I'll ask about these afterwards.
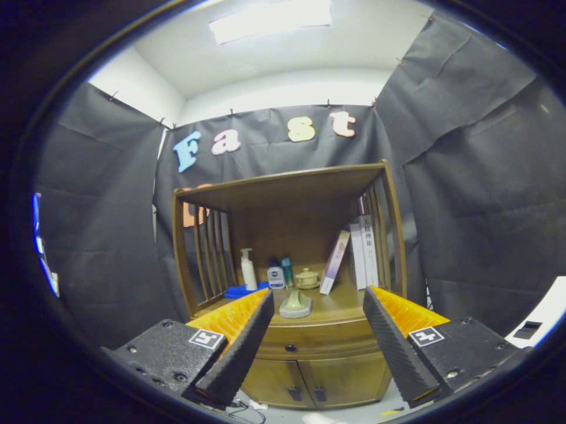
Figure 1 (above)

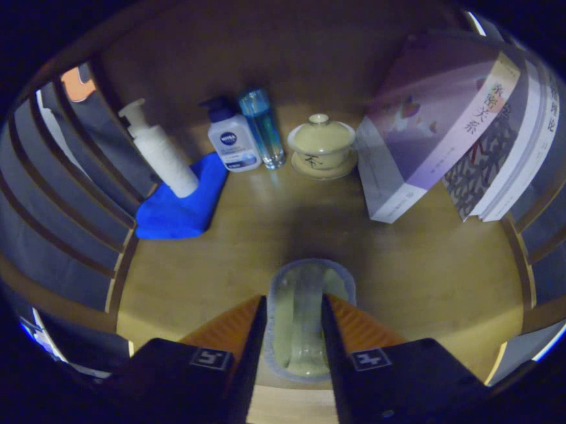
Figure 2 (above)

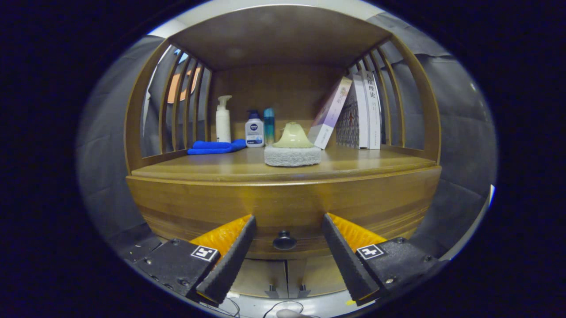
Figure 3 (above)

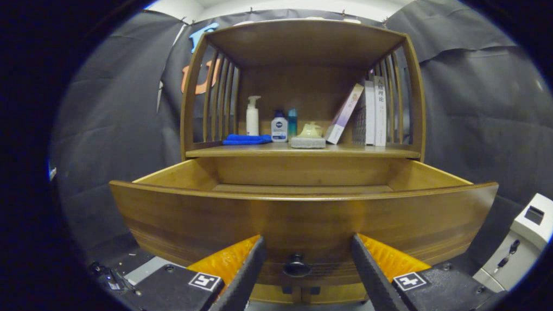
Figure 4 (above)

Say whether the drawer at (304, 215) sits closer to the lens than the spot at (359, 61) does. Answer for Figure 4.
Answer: Yes
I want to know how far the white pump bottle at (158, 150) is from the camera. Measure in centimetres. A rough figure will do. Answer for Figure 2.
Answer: 23cm
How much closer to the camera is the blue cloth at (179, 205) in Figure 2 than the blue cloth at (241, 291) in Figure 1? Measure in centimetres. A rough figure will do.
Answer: 33cm
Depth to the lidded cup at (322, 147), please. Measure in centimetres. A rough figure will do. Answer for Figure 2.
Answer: 22cm
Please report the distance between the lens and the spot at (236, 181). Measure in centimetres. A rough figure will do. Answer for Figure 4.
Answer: 47cm
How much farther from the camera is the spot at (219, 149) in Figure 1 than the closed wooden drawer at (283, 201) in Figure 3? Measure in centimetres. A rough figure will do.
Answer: 115cm
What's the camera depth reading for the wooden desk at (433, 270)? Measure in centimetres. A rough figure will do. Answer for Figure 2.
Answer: 16cm
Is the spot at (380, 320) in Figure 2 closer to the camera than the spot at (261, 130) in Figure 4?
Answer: Yes
